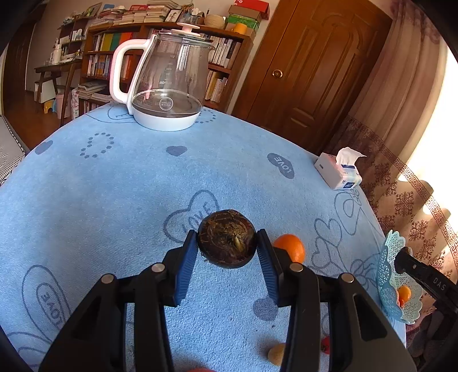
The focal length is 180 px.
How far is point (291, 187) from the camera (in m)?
0.305
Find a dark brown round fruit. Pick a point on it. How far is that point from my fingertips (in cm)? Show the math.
Where the fingertips would meet: at (226, 234), depth ≈ 13.1 cm
Dark brown round fruit: at (225, 239), depth ≈ 10.5 cm
Forward = object depth − fingertip depth = 10.5 − 13.1 = -2.6 cm
Right of the fingertips ≈ 0.0 cm
Down from the fingertips ≈ -0.4 cm
Straight-line distance = √(forward² + right² + down²) = √((-2.6)² + 0.0² + (-0.4)²) = 2.6 cm
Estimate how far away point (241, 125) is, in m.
0.418
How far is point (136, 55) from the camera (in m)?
0.955
